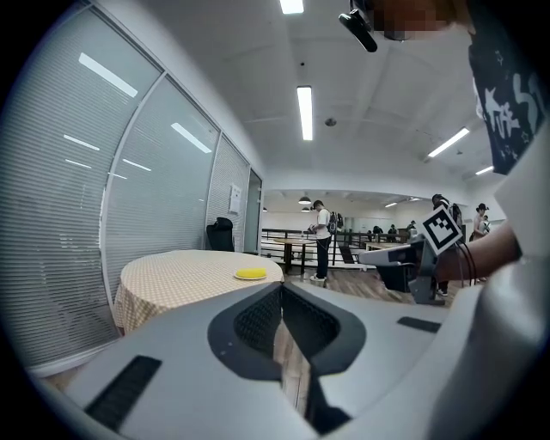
Which is at a greater distance from the camera, the surface at (309, 134) or the surface at (262, 146)? the surface at (262, 146)
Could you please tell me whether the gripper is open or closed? The gripper looks nearly closed, with its jaw tips together or almost touching.
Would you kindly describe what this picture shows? A fisheye view from a gripper shows a round table with a checked cloth and a yellow object on it, beside a wall of panels with blinds, with several people in a large bright room.
Which is farther out, the spot at (250, 274) or the person at (322, 241)? the person
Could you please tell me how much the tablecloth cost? Sorry, I can't tell from the photo.
what is distance of the surface at (359, 122) to the camera
In m, please. about 2.25 m
